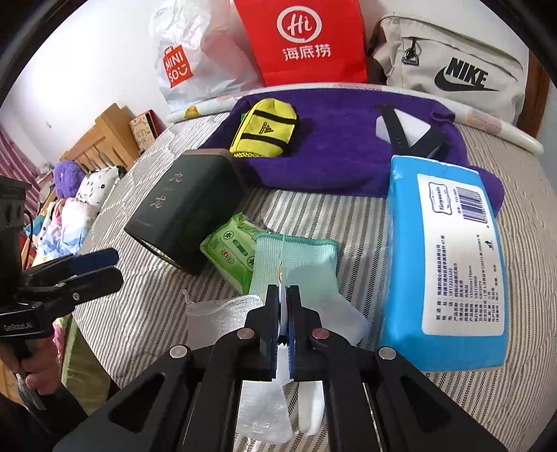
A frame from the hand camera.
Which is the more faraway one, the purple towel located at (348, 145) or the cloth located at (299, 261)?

the purple towel

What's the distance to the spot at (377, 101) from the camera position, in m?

0.266 m

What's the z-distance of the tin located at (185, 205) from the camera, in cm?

17.1 cm

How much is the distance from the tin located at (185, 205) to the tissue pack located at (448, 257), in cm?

20.0 cm

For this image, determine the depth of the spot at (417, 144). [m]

0.189 m

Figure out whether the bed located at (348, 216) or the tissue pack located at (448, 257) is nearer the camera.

the tissue pack

